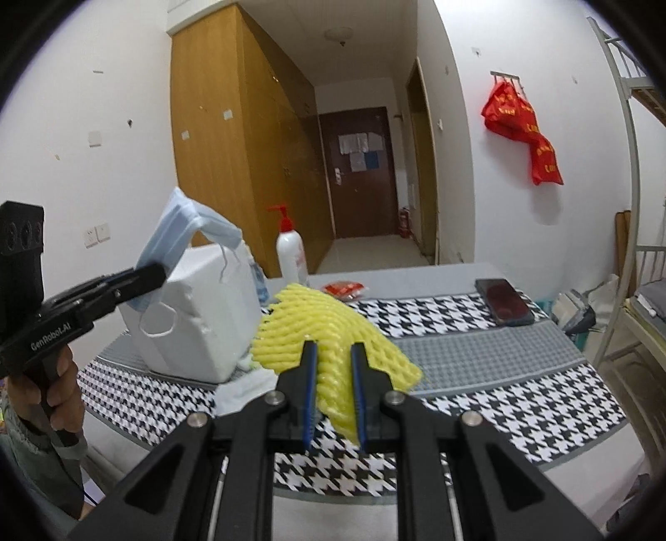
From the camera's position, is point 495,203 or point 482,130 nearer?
point 482,130

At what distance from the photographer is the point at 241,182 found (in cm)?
142.0

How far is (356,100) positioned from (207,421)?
4173 mm

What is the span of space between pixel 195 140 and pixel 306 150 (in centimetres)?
159.7

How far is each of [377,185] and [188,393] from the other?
3.825 metres

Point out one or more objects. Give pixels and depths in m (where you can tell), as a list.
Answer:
- yellow foam net (329,329)
- houndstooth cloth (520,395): 0.214 m
- red packet (346,289): 0.495 m
- dark phone (504,302): 0.377 m

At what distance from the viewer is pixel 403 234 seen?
367.9cm

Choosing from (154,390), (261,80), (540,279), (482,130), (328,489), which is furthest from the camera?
(261,80)

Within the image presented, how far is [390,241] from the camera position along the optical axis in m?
3.583

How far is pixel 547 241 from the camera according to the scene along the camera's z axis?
44.81 inches

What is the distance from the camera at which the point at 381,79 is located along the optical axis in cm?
290.9

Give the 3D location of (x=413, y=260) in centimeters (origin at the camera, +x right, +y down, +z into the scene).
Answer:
(89.0, -25.6, 276.6)

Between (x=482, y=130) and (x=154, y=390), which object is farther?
(x=482, y=130)

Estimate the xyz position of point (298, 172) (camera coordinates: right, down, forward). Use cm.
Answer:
(-35.0, -108.9, 233.5)

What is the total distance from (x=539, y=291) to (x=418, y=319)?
1.483 m

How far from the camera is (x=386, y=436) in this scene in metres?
0.067

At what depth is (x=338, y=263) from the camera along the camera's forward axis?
3.002 meters

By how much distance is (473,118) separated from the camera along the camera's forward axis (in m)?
0.974
